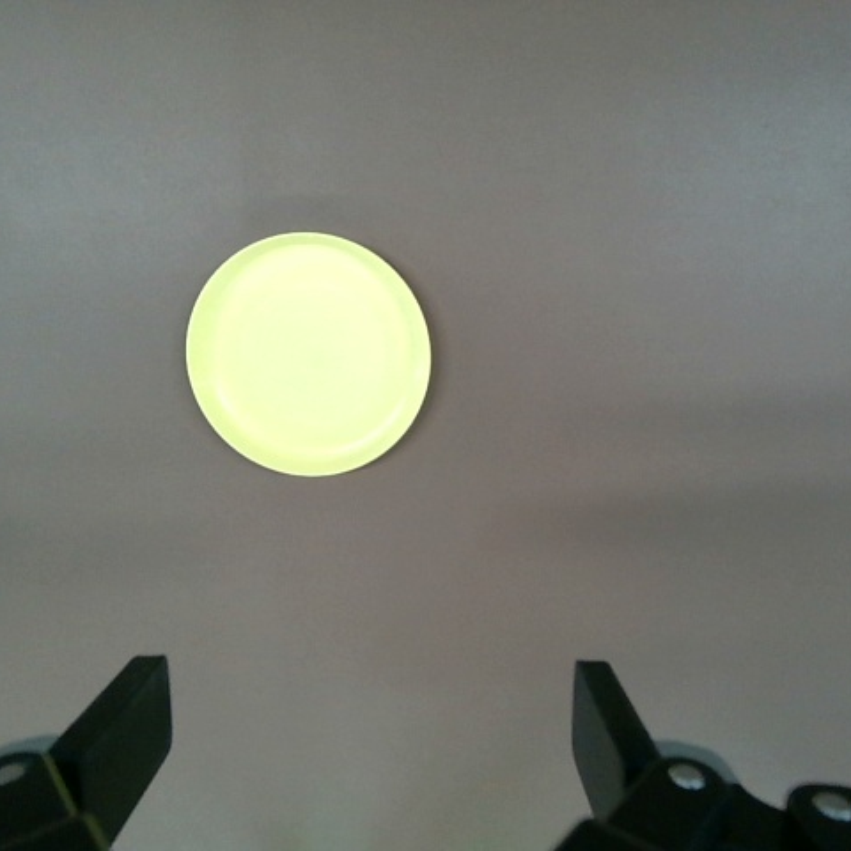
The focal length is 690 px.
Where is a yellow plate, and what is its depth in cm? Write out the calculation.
Pixel: (309, 376)
Opposite edges: (308, 233), (308, 476)
Apparent span = 476 - 233 = 243 px
Physical span ≈ 18.5 cm
Depth = focal length * physical span / apparent span = 690 * 18.5 / 243 = 52.5 cm
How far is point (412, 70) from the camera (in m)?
0.49
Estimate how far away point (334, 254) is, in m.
0.51
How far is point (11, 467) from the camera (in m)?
0.55
